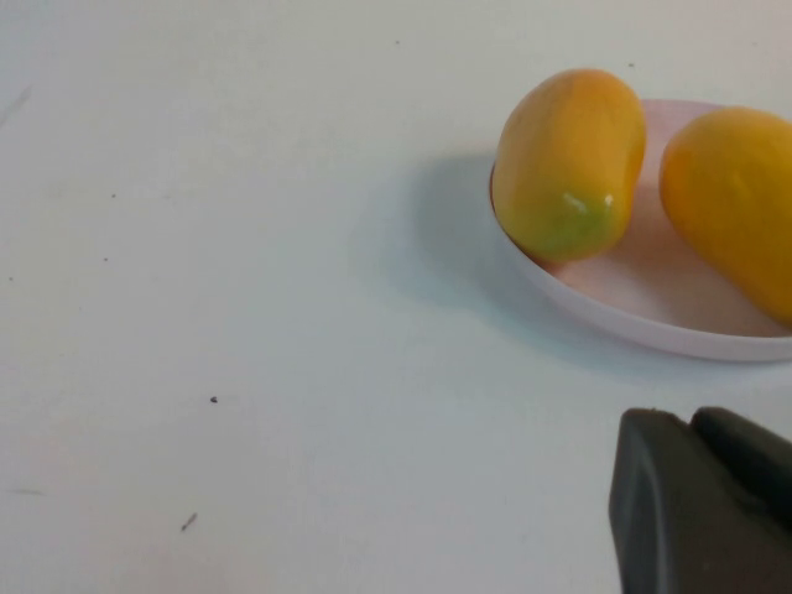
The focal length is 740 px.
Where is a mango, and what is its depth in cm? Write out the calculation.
Position in the image: (573, 139)
Endpoints: (497, 148), (636, 180)
Apparent span = √((636 − 497)² + (180 − 148)²) = 143 px
Actual span ≈ 5.9 cm
Depth = focal length × actual span / apparent span = 740 × 5.9 / 143 = 30.5 cm
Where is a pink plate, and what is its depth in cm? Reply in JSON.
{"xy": [647, 291], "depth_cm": 31.8}
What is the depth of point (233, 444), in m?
0.27
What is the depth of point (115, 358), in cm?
30.2
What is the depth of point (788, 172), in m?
0.28
